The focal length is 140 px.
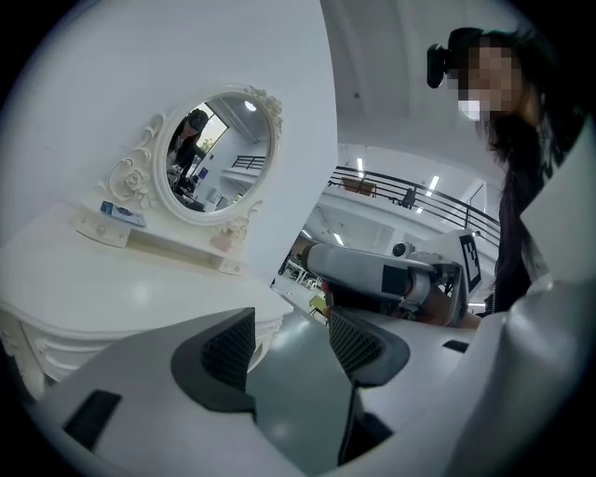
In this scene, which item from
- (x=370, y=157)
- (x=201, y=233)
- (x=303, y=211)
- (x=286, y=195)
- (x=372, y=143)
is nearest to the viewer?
(x=201, y=233)

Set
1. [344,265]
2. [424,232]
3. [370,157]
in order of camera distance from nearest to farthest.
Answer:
[344,265] < [424,232] < [370,157]

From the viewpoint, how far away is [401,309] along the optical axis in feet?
0.363

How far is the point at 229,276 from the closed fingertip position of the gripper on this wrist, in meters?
0.610

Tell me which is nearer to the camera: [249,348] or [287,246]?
[249,348]

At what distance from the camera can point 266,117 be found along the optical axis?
553 millimetres

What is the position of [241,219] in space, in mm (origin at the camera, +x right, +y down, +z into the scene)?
(-283, -101, 700)

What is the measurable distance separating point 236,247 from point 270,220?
11.00 inches

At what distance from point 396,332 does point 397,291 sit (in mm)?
30

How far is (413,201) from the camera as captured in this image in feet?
8.688

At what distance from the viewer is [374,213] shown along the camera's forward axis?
2.836 meters

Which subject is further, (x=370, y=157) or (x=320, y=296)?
(x=370, y=157)

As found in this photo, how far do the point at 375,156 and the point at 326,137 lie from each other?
428.4 cm

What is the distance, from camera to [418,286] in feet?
0.284

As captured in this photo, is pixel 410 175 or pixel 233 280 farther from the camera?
pixel 410 175

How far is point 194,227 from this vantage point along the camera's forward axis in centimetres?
52.0

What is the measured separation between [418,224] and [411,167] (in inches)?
101.69

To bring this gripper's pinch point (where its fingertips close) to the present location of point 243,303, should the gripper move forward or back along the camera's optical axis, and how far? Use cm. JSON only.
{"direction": "forward", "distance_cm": 36.3}

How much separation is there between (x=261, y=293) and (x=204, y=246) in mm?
333

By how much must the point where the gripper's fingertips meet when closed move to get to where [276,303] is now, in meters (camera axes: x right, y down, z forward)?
(-0.101, 0.250, 0.511)

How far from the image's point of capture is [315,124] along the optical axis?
83.3 centimetres

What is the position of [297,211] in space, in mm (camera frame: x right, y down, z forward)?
(12, -222, 1110)

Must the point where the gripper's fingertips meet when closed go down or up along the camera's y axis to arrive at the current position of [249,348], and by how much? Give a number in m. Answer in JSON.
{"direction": "down", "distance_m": 0.039}

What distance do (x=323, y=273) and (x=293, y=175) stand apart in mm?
917

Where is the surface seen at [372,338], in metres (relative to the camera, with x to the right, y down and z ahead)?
(0.043, 0.057, 0.064)

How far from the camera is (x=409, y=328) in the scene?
0.061 meters

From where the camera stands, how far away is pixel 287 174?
0.833 m
